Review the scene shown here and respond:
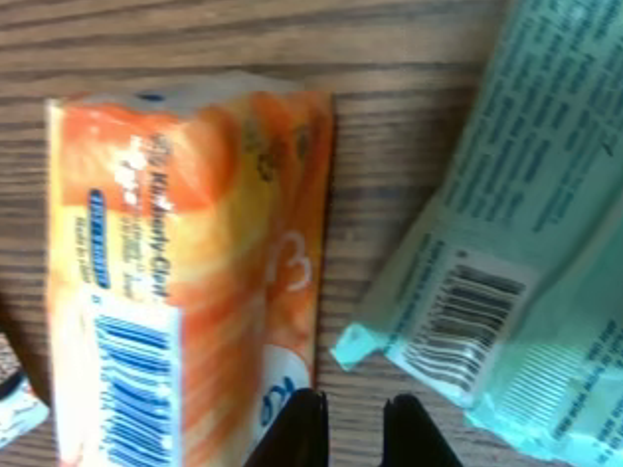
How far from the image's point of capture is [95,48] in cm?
14.5

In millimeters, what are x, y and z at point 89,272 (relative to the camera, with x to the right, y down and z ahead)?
(-31, 5, 94)

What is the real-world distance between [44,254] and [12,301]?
0.062ft

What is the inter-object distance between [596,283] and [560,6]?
44 mm

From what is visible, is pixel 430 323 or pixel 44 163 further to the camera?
pixel 44 163

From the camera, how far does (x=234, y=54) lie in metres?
0.133

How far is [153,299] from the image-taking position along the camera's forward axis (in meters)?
0.093

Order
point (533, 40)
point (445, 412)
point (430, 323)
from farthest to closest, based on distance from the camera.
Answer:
point (445, 412) > point (430, 323) > point (533, 40)

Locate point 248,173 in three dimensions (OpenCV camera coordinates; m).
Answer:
(-0.009, -0.009, 0.095)

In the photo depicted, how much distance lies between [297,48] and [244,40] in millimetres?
12

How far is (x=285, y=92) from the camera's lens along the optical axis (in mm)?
116

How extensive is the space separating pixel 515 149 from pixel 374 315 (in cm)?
4.1

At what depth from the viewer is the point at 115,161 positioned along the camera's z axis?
8.7 centimetres

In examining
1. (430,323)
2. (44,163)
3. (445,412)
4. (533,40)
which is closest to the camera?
(533,40)

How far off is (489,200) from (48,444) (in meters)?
0.145

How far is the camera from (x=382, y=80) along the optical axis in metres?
0.123

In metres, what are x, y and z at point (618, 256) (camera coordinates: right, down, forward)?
(0.048, 0.004, 0.097)

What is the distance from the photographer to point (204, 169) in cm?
8.7

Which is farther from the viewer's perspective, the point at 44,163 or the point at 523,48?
the point at 44,163

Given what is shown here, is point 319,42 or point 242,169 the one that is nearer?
point 242,169

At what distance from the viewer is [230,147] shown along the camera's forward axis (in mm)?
90

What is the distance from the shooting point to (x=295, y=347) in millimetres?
132

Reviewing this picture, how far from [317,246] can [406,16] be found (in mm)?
49
